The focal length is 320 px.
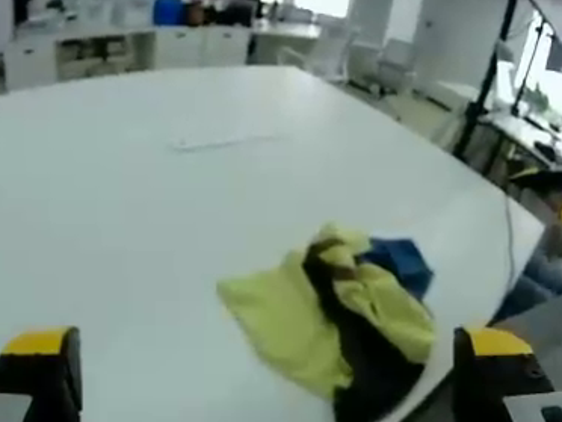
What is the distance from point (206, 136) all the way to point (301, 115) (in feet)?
1.021

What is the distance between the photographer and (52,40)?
1541 mm

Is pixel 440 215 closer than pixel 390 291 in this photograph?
No

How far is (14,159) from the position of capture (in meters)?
0.472

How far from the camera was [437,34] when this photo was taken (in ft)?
13.523

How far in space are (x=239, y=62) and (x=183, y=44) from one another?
53.6 centimetres

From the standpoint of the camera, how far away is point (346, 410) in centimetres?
26.2

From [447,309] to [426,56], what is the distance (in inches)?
208.16

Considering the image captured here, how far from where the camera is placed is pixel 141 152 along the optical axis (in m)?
0.571

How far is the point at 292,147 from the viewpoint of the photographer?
69.2cm

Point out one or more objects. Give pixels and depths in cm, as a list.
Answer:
- white table [41,220]: 37.8 cm
- crumpled garment [342,322]: 34.2 cm

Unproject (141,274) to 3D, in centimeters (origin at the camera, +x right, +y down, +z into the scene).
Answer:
(-16.8, 7.8, 35.6)

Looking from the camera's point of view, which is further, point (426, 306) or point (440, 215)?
point (440, 215)

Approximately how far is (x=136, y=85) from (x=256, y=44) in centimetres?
254.5

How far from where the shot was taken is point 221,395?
0.866 ft

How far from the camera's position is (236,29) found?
2294 mm

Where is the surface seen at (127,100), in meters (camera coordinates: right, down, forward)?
(-0.417, -0.299, 0.766)

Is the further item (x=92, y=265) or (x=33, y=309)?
(x=92, y=265)
